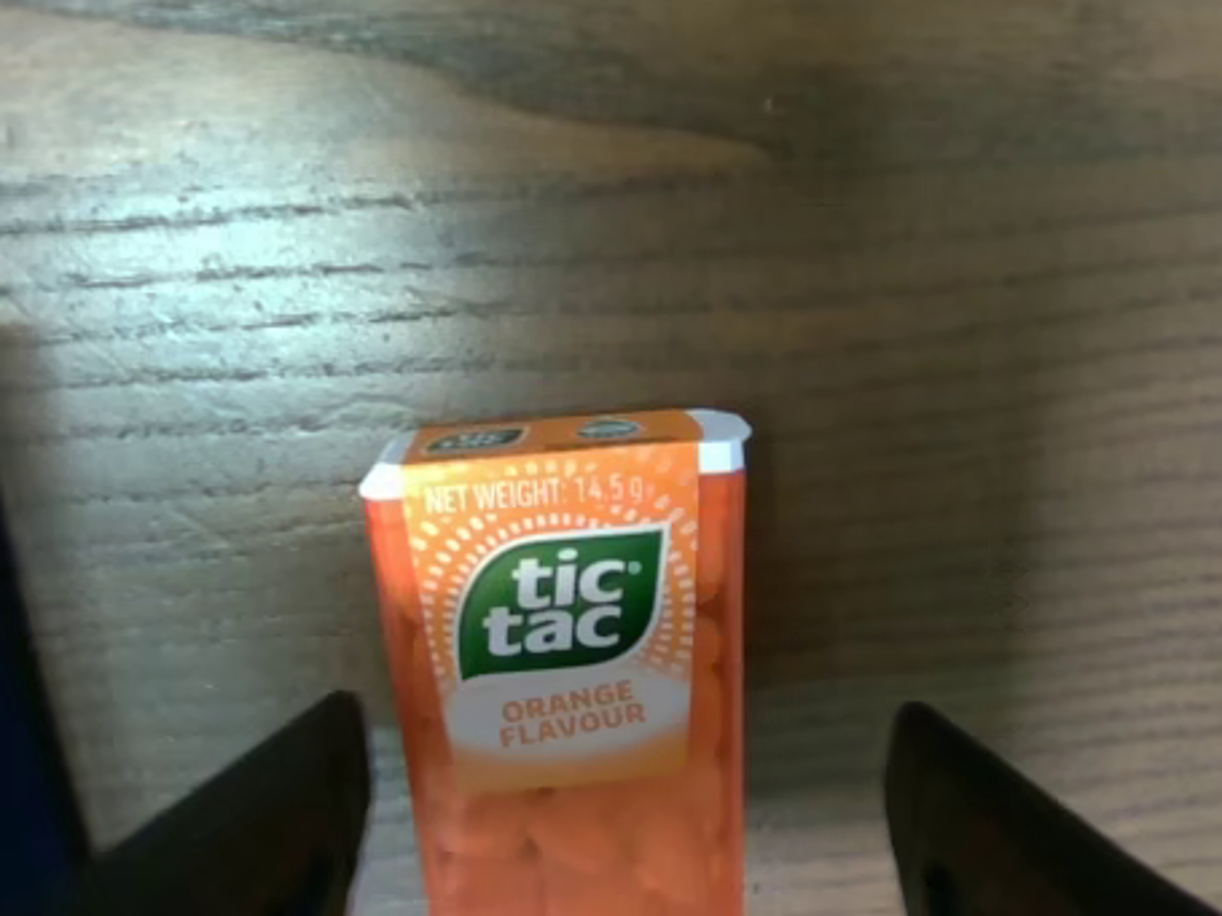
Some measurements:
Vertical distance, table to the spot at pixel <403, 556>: 0.019 m
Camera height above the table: 0.098 m
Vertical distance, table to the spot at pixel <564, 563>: 0.020 m
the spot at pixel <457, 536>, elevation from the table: 0.019 m
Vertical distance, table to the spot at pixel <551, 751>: 0.021 m
